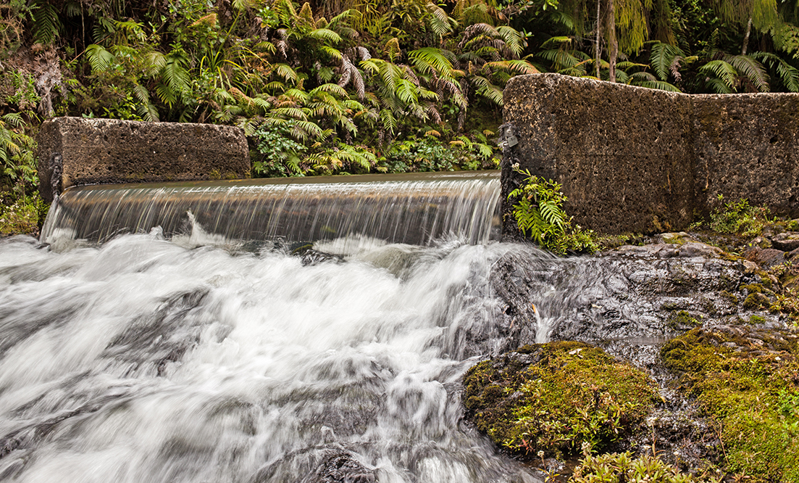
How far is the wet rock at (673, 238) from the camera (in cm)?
392.6
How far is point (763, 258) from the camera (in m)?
3.352
